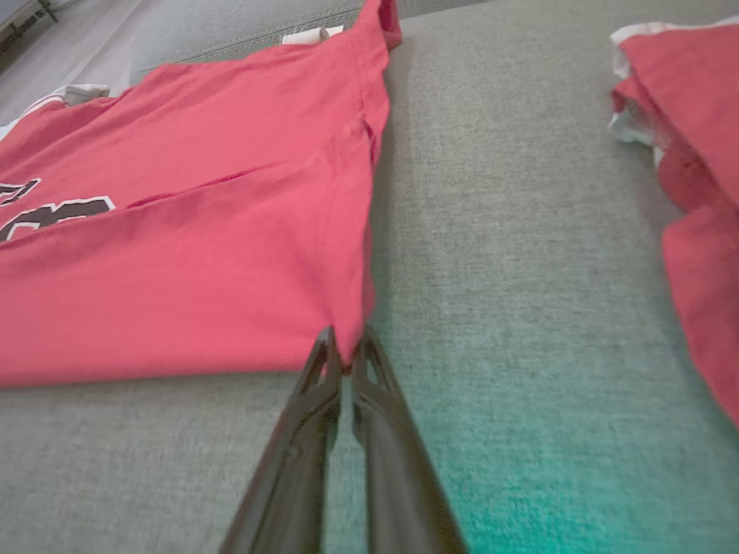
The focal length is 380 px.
Input: Is the surface at 499,76 less than 3.9 inches from the camera?
Output: No
Input: depth of the surface at 8,97
Output: 64 inches
Input: Can you tell me which is farther away, the surface at 647,521 or the surface at 42,521?
Output: The surface at 42,521
